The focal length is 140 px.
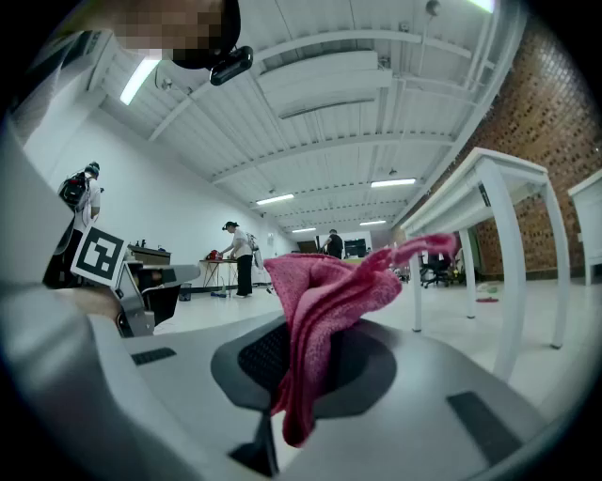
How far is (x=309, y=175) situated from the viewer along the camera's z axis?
349.6cm

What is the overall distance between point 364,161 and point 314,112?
1662 mm

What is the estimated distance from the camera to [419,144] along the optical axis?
2180 mm

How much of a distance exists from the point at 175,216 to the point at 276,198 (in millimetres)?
2481

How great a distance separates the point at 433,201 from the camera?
514 mm

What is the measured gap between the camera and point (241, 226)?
431.4 cm

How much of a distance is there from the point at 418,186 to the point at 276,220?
5.495 m

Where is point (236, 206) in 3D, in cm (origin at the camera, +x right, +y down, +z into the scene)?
(-217.7, -111.4, 420.2)

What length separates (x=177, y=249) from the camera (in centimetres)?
233.2

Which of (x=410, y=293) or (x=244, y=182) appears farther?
(x=244, y=182)

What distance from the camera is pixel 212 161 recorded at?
8.766ft

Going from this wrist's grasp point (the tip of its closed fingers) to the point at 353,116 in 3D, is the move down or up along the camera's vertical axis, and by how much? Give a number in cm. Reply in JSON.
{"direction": "up", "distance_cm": 216.2}

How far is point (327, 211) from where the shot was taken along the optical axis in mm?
5591

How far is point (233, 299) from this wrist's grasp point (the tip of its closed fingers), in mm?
2790

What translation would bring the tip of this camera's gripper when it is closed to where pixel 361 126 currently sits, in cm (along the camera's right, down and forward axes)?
(102.7, -213.0, 195.1)

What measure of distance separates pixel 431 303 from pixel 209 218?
451.4 centimetres

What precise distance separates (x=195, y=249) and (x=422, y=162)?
5841mm

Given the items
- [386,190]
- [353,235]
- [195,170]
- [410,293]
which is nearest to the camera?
[410,293]

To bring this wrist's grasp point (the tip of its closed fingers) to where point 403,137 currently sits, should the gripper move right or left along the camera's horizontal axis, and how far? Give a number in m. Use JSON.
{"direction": "right", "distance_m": 1.886}

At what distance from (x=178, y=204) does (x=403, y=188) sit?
6109 mm

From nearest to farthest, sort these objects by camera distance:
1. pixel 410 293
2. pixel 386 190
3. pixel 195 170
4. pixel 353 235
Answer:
pixel 410 293
pixel 195 170
pixel 386 190
pixel 353 235

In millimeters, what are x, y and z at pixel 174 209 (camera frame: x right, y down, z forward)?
(-2707, -668, 2303)

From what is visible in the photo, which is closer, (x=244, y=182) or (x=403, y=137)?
(x=403, y=137)

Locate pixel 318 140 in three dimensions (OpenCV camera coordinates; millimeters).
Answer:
(260, -1974, 2438)

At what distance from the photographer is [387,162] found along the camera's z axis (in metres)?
2.882

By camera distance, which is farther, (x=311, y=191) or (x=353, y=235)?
(x=353, y=235)

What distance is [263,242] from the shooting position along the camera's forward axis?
17.902 feet
